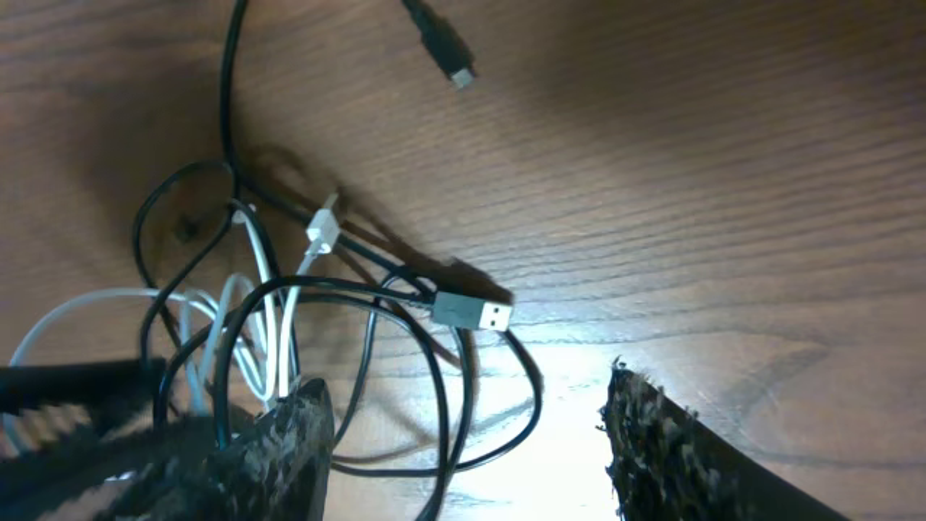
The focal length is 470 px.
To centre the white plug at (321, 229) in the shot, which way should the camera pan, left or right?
left
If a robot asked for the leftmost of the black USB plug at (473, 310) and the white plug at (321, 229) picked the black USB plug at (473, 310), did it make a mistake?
yes
